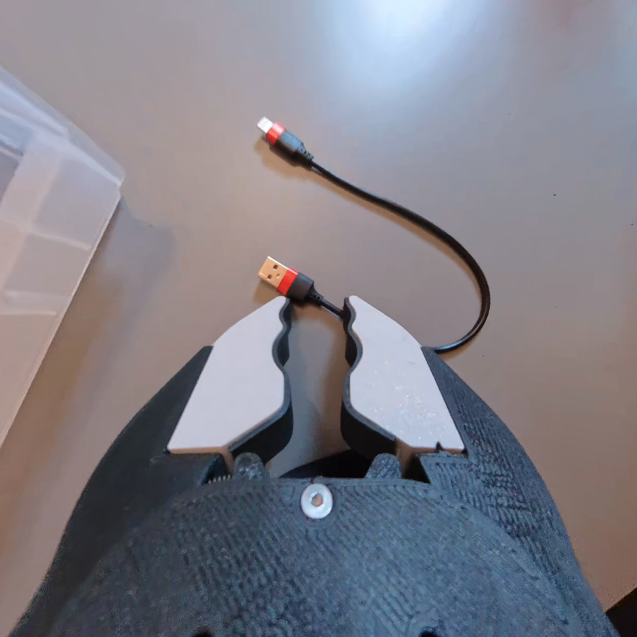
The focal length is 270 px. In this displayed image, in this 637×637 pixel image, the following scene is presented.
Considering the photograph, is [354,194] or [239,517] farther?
[354,194]

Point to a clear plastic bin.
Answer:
(51, 207)

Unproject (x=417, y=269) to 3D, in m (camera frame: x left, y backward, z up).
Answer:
(-0.055, -0.148, 0.027)

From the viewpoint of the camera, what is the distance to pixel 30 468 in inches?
5.77

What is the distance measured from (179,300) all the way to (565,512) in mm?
244

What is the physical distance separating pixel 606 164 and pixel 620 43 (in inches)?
2.59

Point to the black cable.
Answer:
(480, 275)

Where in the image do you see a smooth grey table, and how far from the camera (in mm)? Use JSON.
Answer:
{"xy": [448, 103], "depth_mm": 146}

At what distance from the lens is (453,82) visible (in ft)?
0.48

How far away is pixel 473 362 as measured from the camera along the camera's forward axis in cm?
14.8

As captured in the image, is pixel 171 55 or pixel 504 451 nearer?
pixel 504 451

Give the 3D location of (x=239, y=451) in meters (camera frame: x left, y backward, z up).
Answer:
(0.019, -0.063, -0.032)

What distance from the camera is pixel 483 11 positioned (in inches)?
5.73

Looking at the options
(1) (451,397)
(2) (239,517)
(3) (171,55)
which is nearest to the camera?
(2) (239,517)

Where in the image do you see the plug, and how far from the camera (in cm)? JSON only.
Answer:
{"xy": [275, 274], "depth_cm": 13.9}

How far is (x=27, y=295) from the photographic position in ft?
0.34

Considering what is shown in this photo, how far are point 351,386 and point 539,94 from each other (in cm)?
19.3

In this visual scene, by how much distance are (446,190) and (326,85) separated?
8.7 cm

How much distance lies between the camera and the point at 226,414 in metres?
0.07

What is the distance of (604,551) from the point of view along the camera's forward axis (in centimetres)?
14.9

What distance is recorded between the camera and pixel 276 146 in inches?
5.67
